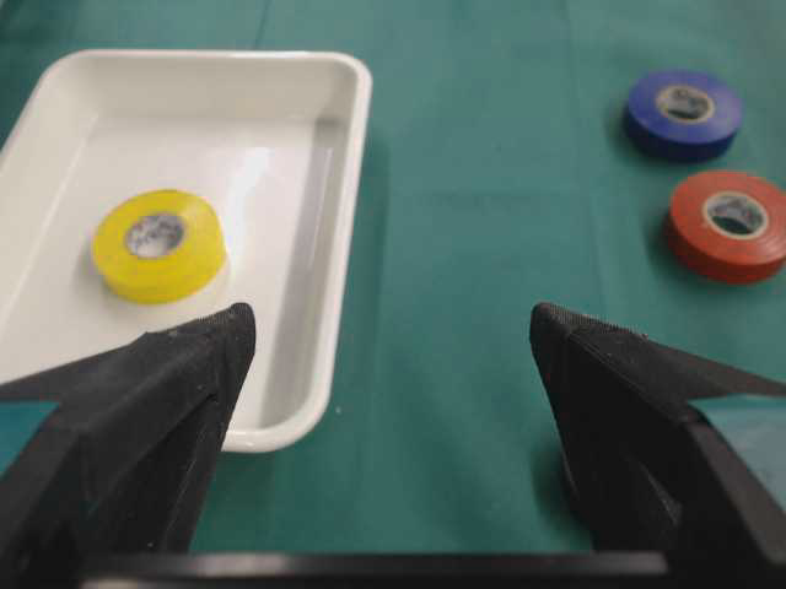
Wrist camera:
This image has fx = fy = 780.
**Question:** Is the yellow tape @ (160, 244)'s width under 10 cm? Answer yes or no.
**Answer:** Yes

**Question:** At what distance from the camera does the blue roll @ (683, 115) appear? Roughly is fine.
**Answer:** 53 cm.

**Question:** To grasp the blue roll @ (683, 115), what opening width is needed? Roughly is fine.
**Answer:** Something like 7 cm.

